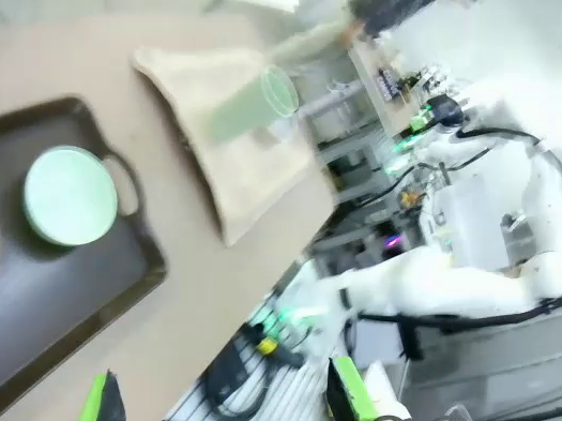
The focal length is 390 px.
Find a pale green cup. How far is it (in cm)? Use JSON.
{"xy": [268, 99], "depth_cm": 58.7}
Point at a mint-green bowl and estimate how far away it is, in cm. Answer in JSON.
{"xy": [70, 194], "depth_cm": 40.0}
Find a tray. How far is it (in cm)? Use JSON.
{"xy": [48, 296], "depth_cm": 40.2}
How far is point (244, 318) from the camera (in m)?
0.67
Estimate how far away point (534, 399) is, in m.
2.54
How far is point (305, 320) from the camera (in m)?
1.00
